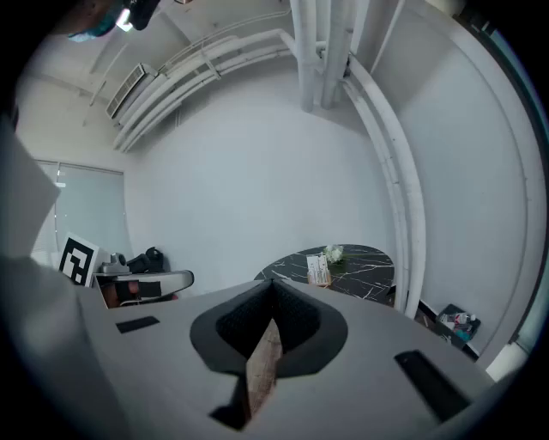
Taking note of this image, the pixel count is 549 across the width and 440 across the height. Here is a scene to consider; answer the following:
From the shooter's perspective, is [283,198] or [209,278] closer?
[283,198]

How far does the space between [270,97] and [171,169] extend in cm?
148.3

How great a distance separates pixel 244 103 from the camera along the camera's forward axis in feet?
3.732

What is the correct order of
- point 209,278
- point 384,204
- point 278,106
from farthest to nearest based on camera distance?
point 209,278
point 278,106
point 384,204

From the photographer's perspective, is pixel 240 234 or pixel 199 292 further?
pixel 199 292

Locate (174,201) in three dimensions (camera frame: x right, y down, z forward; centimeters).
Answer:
(-123.2, -20.1, 136.9)

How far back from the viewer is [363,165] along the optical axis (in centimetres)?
96.3

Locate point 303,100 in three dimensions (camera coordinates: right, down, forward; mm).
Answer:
(266, -1071, 926)

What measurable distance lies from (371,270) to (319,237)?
0.589 metres

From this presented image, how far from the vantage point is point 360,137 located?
94.5 cm

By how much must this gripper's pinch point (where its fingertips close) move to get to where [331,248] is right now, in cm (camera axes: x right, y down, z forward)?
(35.2, 13.3, 62.3)

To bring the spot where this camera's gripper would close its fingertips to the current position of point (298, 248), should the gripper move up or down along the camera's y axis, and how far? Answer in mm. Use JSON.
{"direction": "down", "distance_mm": 222}

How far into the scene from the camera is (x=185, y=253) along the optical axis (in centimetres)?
137.1

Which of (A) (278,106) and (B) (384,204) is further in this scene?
(A) (278,106)

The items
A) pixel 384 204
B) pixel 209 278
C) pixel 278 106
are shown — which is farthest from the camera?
pixel 209 278

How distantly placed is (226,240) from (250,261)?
31.6 cm

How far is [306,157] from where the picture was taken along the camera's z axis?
1061 mm

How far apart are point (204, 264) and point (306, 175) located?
1417mm

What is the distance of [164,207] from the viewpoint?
4.645ft

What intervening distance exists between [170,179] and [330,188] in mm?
1871

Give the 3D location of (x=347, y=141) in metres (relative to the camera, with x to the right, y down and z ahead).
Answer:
(0.664, -0.687, 0.976)

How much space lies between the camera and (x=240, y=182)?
1.186m

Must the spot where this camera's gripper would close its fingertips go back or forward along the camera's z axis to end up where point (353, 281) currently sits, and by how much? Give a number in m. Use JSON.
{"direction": "forward", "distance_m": 0.364}

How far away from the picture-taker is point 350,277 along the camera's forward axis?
511 millimetres

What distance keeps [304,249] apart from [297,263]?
269 mm

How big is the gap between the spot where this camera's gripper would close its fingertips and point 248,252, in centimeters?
116.3

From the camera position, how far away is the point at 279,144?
3.601 feet
